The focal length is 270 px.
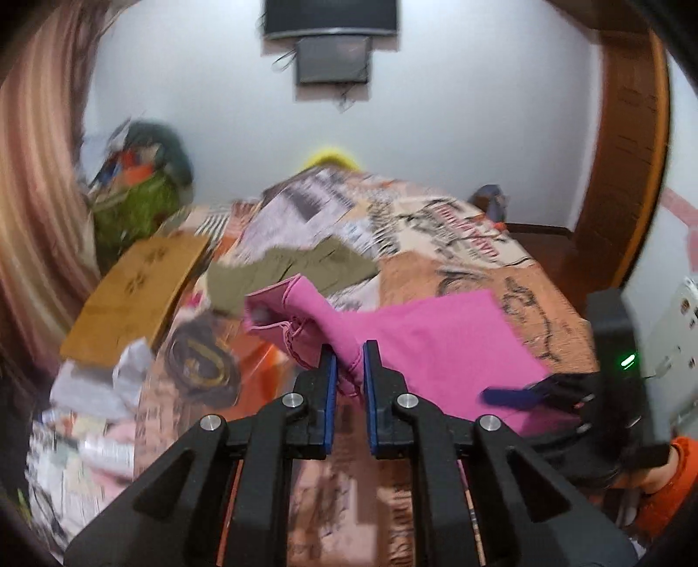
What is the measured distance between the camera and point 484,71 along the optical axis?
1132 millimetres

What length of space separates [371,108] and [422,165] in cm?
47.8

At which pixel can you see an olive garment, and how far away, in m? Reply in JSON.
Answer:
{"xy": [296, 266], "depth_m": 0.554}

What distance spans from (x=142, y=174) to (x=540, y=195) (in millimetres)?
2756

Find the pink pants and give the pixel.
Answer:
[441, 340]

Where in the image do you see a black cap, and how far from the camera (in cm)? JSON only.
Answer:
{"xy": [201, 353], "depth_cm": 33.5}

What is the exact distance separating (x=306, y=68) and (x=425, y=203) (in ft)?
3.466

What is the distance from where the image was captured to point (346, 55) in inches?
40.90

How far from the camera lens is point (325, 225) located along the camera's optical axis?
26.86 inches

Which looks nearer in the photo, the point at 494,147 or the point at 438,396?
the point at 438,396

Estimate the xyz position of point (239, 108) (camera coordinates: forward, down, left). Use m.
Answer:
(1.222, -1.003, 0.644)

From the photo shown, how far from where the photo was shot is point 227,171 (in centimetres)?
144.2

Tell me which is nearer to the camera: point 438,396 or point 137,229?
point 438,396

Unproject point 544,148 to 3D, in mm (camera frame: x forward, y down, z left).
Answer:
(1430, -999, -1457)

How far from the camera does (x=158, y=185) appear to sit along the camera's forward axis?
1200 mm

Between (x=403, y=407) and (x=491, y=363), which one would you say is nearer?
(x=403, y=407)

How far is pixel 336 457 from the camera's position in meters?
0.185

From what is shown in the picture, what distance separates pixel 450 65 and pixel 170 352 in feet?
5.989

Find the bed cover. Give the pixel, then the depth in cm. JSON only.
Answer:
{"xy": [458, 230], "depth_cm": 62.7}

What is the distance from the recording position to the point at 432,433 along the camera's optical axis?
6.3 cm

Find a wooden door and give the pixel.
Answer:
[624,152]

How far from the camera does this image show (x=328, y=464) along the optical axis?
0.180 meters
